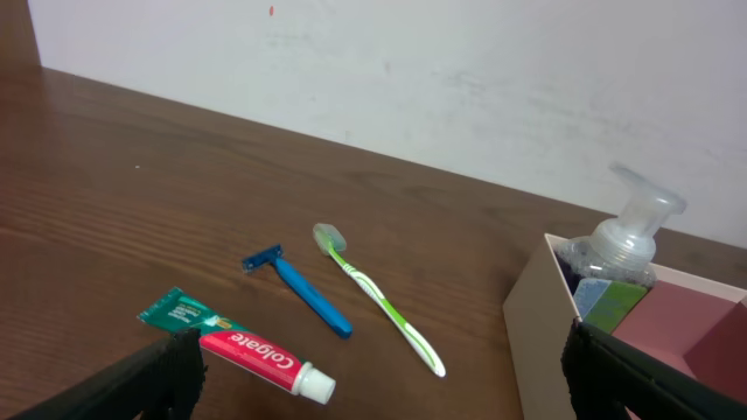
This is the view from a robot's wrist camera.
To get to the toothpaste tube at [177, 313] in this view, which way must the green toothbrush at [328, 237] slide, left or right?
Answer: Left
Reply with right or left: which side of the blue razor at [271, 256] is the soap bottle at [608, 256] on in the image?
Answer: Right
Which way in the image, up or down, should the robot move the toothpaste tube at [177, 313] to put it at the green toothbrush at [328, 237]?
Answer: Up
